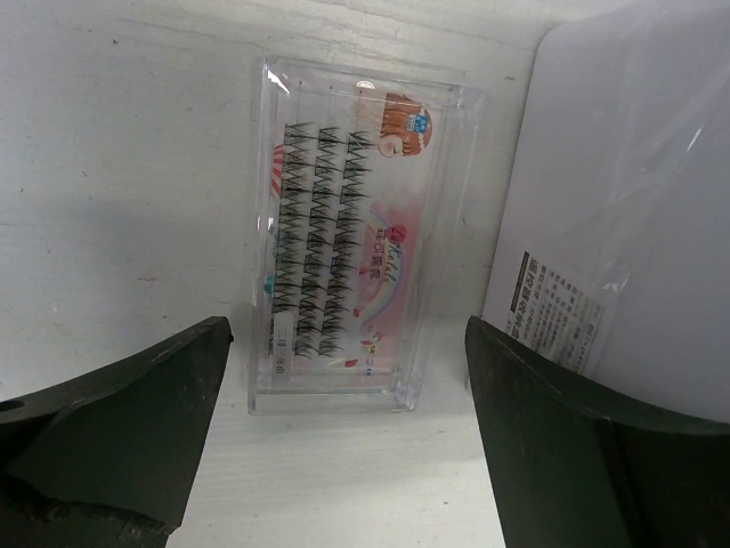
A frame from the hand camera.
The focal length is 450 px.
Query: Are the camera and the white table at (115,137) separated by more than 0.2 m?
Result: no
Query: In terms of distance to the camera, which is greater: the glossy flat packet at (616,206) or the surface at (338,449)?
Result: the surface at (338,449)
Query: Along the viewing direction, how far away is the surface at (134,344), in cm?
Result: 15 cm
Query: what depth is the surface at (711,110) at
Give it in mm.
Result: 86 mm
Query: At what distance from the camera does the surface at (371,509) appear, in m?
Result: 0.21 m
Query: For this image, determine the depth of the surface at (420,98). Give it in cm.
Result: 14 cm
